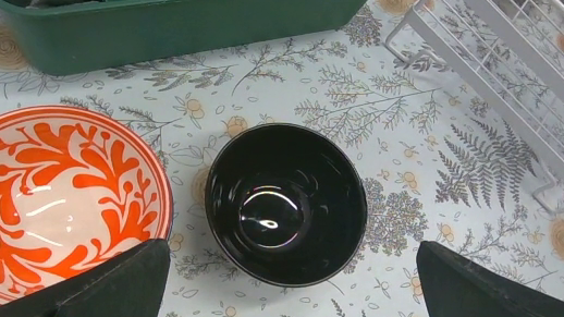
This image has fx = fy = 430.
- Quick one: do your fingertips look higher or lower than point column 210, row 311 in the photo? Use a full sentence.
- The fingertips are higher in the photo.
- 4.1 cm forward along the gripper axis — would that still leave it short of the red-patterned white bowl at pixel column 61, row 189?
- Yes
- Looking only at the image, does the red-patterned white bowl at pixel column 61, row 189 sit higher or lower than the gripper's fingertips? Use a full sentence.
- In the image, the red-patterned white bowl at pixel column 61, row 189 appears higher than the gripper's fingertips.
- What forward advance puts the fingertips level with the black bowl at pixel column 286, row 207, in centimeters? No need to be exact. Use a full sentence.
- Measured along the approach axis, the fingertips are short of the black bowl at pixel column 286, row 207 by 12 cm.
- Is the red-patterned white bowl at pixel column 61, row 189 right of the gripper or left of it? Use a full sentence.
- Aligning the TCP with the red-patterned white bowl at pixel column 61, row 189 requires a shift to the left.
